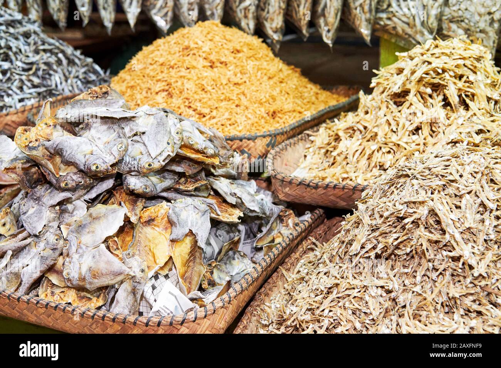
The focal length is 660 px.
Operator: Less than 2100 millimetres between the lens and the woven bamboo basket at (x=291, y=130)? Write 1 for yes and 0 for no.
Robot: 1
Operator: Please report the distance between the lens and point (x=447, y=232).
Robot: 89.5 centimetres
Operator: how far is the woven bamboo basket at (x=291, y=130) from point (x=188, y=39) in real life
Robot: 30.7 centimetres
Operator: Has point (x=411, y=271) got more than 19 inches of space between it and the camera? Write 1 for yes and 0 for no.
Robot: 1
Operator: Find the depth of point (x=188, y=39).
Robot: 140.3 centimetres
